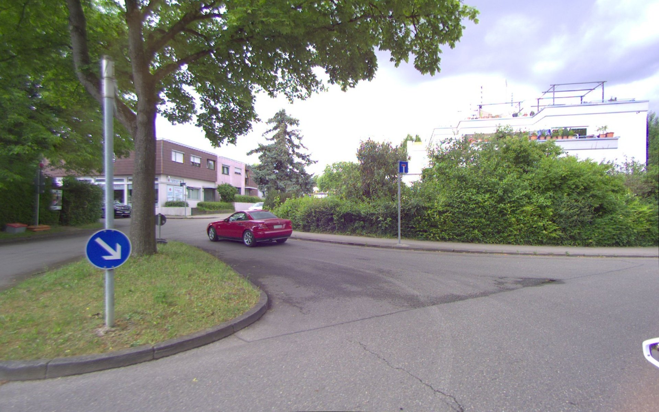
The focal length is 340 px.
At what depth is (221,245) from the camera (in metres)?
11.6

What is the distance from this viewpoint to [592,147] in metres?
20.5

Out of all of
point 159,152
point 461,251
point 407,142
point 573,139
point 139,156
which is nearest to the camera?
point 139,156

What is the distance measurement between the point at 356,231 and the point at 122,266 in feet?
32.5

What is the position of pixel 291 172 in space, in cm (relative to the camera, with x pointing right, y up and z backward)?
(-289, 252, -2441)

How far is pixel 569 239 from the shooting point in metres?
13.1

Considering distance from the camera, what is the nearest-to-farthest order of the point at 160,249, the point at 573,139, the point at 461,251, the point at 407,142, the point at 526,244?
the point at 160,249 → the point at 461,251 → the point at 526,244 → the point at 573,139 → the point at 407,142

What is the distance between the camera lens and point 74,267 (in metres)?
6.28

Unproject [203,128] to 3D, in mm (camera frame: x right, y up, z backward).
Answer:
(-4552, 2701, -11958)

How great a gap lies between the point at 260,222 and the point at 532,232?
1031cm

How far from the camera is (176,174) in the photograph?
1385 inches

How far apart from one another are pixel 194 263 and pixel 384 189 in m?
12.8

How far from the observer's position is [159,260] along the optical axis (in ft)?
22.7

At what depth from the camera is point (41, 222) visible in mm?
16161

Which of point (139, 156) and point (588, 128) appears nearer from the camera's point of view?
point (139, 156)

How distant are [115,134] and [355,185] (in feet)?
58.6

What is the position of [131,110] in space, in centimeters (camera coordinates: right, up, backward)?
(-446, 209, -752)

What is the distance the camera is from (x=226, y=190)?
39.7 metres

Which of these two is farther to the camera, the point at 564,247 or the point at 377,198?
the point at 377,198

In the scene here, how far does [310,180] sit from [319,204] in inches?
386

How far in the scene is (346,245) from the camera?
39.0 feet

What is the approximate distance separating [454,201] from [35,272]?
12.6m
